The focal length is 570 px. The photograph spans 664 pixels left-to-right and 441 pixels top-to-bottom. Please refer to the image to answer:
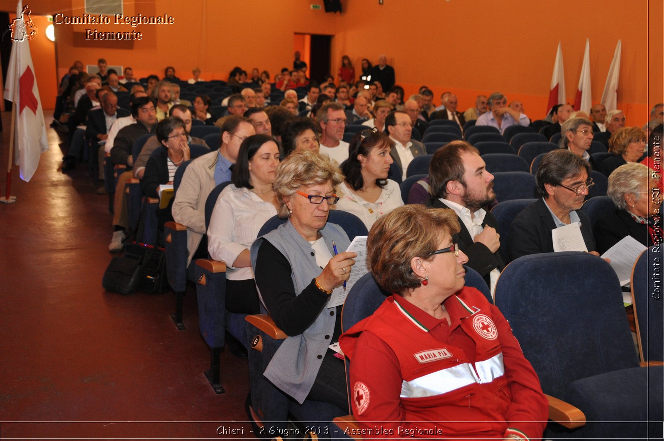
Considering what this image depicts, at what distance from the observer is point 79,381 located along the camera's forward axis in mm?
2717

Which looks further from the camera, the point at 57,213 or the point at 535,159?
the point at 57,213

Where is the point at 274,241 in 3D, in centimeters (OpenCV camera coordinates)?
(-21, 7, 205)

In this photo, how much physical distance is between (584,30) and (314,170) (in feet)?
30.4

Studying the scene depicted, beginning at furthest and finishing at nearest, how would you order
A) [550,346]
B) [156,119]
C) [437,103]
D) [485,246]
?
[437,103]
[156,119]
[485,246]
[550,346]

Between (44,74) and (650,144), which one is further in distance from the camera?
(44,74)

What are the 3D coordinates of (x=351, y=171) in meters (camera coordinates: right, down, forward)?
(0.11, -0.28, 3.22)

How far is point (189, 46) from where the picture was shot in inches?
638

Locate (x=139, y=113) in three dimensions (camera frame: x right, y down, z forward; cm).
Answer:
(-193, -107, 569)

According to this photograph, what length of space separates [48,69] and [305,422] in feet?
55.9

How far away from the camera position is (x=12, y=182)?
23.5 ft

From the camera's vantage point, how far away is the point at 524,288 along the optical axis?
1885mm

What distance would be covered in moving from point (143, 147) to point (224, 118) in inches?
66.0

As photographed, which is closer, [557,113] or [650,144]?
[650,144]

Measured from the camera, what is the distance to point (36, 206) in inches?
239

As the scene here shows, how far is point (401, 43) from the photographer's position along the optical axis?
595 inches

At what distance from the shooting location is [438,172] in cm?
259

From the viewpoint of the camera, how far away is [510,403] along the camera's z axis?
1595mm

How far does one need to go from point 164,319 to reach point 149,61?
13839 millimetres

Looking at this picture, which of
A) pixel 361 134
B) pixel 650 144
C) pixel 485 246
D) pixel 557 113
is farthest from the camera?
pixel 557 113

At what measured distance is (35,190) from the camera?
686 cm

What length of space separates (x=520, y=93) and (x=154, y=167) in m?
9.02

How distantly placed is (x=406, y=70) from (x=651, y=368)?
45.8 ft
